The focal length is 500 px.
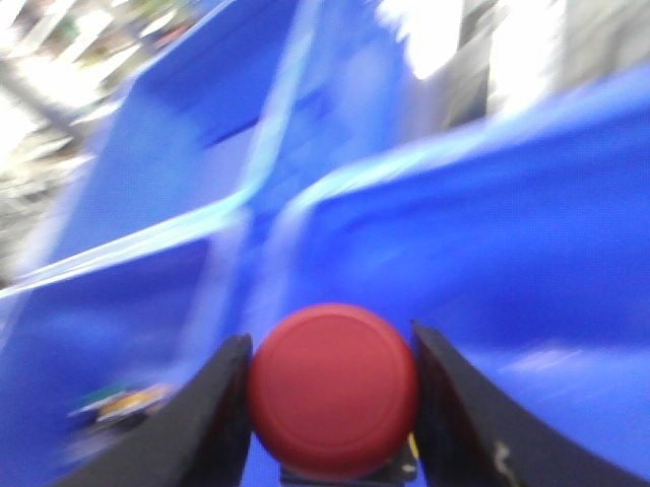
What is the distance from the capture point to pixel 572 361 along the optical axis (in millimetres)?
318

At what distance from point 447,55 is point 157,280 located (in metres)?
0.379

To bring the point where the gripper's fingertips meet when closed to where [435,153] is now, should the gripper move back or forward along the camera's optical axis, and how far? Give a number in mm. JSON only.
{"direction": "forward", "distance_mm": 135}

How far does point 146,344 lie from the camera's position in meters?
0.625

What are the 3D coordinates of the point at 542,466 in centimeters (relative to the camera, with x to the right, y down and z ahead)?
(2.8, 3.0, 6.4)

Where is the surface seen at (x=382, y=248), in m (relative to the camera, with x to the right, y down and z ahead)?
(0.041, 0.011, 0.335)

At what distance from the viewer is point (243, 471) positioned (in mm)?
99

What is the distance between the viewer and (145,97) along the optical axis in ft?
2.399

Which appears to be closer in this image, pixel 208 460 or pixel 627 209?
pixel 208 460

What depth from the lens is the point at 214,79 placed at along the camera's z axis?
680mm

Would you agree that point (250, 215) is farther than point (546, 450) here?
Yes

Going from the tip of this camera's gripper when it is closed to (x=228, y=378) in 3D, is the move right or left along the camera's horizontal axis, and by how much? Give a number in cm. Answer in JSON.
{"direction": "left", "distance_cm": 2.0}

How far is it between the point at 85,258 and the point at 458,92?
1.299 feet

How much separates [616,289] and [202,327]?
0.260 meters

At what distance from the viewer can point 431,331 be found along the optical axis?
11.1 cm

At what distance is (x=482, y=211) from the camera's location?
278mm

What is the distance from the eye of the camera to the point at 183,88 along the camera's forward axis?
2.317 feet

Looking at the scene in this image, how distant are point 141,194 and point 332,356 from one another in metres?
0.664

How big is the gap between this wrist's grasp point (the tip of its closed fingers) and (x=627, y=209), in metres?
0.206

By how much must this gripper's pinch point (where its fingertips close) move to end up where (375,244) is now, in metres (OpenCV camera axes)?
(0.033, -0.024, 0.216)

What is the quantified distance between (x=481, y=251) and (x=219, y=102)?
51.5cm

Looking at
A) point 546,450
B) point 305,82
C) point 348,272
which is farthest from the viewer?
point 305,82

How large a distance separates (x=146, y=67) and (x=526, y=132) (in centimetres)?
59.9

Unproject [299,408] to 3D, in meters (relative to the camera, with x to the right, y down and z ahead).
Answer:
(-0.004, 0.035, 0.098)

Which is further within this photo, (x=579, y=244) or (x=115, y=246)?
(x=115, y=246)

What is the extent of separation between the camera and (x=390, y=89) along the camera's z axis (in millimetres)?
530

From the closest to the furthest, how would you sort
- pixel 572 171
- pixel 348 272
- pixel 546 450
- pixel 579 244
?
pixel 546 450, pixel 572 171, pixel 579 244, pixel 348 272
